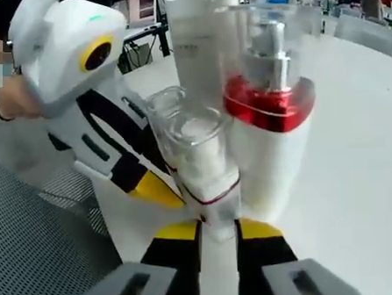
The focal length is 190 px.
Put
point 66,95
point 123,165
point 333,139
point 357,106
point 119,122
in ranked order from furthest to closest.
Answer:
1. point 357,106
2. point 333,139
3. point 119,122
4. point 123,165
5. point 66,95

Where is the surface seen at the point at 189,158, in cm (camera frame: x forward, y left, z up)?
(8.2, 0.3, -0.5)

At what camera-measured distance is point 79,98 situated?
12.2 centimetres

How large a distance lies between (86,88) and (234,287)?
0.193 m

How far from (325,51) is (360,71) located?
187 mm

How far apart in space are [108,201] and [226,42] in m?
0.216

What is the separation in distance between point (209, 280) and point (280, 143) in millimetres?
128

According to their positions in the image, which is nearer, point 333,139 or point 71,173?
point 333,139

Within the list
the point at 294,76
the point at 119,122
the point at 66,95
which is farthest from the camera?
the point at 119,122

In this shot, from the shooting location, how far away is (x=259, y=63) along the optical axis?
0.204 ft

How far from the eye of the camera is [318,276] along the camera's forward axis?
1.58 inches

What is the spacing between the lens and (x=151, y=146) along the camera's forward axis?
0.530 ft

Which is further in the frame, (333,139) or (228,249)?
(333,139)

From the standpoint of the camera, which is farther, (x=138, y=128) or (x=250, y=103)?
(x=138, y=128)

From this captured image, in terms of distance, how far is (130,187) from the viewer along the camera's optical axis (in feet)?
0.428

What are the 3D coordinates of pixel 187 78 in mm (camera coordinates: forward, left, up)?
(108, 6, 42)

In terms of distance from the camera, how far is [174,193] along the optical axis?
6.05 inches

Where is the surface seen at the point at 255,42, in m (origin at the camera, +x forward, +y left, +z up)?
(0.059, -0.021, 0.040)

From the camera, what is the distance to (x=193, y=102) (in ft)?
0.315

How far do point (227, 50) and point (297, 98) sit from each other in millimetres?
39

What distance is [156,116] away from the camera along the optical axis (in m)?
0.092

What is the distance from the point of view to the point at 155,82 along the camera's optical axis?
449 millimetres

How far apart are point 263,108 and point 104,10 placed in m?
0.110
